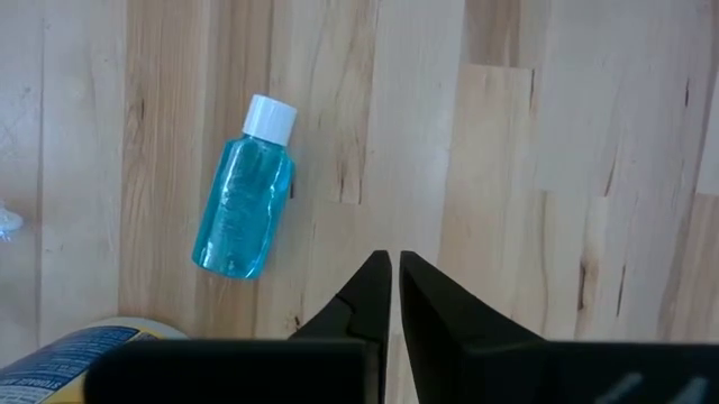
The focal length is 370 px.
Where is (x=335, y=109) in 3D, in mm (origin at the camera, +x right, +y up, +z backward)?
(-13, 50, -192)

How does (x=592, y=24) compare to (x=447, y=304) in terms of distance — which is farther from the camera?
(x=592, y=24)

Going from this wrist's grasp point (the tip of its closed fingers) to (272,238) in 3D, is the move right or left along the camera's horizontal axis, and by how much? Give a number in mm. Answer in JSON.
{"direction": "left", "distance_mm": 56}

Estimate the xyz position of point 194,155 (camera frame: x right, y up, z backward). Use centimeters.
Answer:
(-8.8, 2.6, -19.5)

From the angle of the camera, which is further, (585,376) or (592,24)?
(592,24)

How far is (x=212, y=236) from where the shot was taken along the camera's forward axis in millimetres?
181

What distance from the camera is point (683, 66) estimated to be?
0.186 metres

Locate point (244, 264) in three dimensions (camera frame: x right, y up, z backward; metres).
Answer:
(-0.058, -0.031, -0.184)

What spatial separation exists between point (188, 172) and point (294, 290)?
0.086 m

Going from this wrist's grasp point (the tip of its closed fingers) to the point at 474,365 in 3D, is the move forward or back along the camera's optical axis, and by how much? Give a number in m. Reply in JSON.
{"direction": "back", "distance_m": 0.057}

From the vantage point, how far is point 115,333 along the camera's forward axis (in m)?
0.180

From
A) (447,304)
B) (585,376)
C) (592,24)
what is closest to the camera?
(585,376)

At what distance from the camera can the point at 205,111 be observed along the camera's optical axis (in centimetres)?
19.3

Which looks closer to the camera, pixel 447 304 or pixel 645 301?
pixel 447 304

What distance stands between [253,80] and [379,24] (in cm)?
7.2

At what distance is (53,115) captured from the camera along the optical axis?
0.640 ft

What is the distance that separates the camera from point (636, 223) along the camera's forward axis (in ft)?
0.635

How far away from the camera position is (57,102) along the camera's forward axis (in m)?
0.194

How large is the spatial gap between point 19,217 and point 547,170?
28.2 centimetres

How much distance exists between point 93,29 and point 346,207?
16.3 cm

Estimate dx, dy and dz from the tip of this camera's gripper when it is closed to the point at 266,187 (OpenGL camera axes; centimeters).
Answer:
(-5.6, 2.6, -7.1)

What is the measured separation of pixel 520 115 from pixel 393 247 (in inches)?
3.80

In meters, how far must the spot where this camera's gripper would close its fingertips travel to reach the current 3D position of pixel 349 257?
0.091

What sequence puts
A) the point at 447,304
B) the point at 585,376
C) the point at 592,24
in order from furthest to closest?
the point at 592,24, the point at 447,304, the point at 585,376

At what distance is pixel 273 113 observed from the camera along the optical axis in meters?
0.173

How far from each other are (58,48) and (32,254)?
11.3 cm

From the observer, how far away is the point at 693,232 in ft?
0.635
